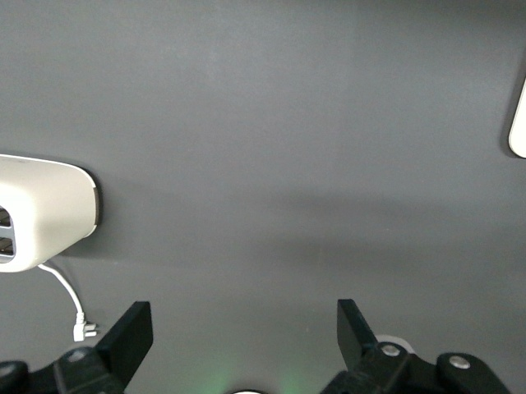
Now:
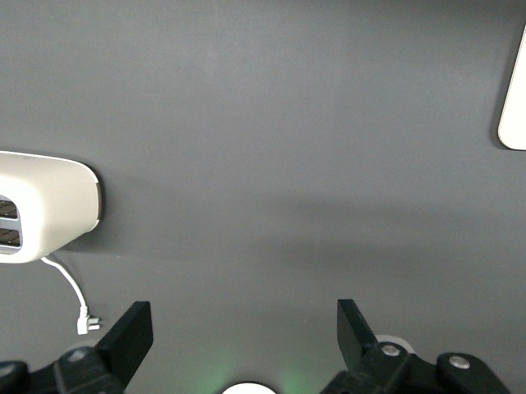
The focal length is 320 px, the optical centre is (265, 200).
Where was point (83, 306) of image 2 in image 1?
[79, 312]
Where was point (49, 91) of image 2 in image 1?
[45, 92]
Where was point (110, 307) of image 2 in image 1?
[107, 313]
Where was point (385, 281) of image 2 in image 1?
[389, 290]
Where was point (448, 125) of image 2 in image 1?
[457, 133]
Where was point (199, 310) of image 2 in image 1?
[198, 318]
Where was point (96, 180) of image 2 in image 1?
[93, 185]
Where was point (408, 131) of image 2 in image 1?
[416, 138]
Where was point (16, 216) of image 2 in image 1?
[9, 223]
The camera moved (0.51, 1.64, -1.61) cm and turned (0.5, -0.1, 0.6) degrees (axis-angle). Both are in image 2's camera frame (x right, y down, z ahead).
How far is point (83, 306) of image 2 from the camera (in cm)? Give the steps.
In image 1: (79, 312)
Lens distortion: small
Corrected for the turn = (79, 312) rotated by (-0.5, 0.1, -0.6) degrees = (80, 317)
Shift in y = 317 − 306 = 11 px
Pixels from centre = 317 − 200 = 117 px
Depth = (focal length × move down − pixels from centre × move ahead) / shift = (320 × 1.64 − 117 × (-1.61)) / 11 = (524.8 − (-188.37)) / 11 = 713.17 / 11 = 64.8 cm
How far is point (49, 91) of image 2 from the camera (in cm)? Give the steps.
In image 1: (45, 92)
Lens distortion: small
Corrected for the turn = (45, 92) rotated by (-0.5, 0.1, -0.6) degrees = (45, 98)
Shift in y = 98 − 91 = 7 px, too small to triangulate
Estimated depth ≈ 53.6 cm
